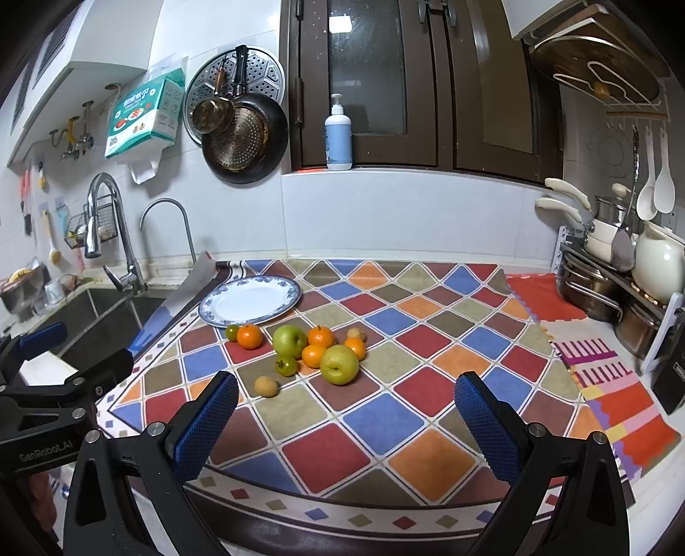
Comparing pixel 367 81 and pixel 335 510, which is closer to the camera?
pixel 335 510

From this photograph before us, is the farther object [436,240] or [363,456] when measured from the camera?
[436,240]

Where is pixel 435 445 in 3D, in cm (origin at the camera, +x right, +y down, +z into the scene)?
(9.5, 16.2, 23.6)

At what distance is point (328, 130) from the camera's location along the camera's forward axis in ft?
1.675

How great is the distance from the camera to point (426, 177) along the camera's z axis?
53.3 cm

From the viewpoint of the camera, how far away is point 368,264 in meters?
0.604

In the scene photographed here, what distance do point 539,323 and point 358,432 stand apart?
41.5 cm

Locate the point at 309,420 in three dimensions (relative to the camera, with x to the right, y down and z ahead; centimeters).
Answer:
(-4.2, 14.5, 27.6)

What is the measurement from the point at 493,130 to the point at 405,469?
74.0cm

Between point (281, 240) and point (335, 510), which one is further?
point (281, 240)

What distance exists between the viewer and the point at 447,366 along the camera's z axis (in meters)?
0.348

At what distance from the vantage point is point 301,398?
307mm

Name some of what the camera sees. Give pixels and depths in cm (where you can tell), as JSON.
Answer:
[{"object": "yellow-green apple", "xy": [339, 364], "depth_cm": 31.0}, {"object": "blue-rimmed white plate", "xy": [250, 301], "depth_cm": 53.2}, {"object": "green apple", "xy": [289, 340], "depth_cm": 35.2}, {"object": "rack", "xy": [620, 281]}]

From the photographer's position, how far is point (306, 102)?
0.528m

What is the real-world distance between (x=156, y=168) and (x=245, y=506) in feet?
2.455

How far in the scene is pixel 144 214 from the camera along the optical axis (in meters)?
0.443

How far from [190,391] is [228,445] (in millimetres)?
113

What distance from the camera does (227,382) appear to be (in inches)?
3.82
